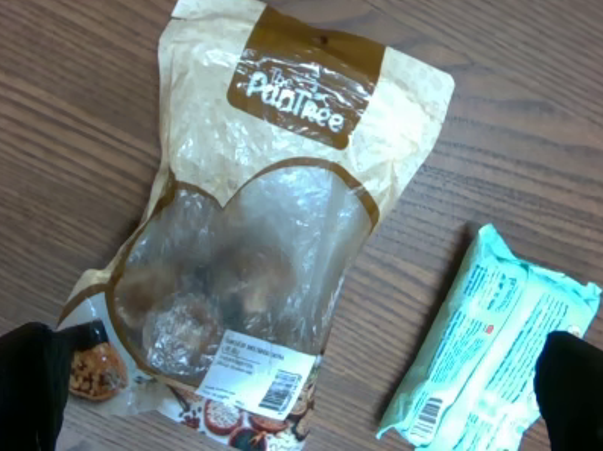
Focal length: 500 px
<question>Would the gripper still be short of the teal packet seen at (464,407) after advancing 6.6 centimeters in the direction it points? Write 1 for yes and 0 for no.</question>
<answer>1</answer>
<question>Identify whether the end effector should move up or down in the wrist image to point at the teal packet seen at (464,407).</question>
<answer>down</answer>
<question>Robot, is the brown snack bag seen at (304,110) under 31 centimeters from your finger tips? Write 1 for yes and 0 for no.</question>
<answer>1</answer>
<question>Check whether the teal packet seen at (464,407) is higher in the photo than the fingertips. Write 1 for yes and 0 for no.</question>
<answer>0</answer>
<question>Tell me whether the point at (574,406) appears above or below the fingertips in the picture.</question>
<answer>below</answer>
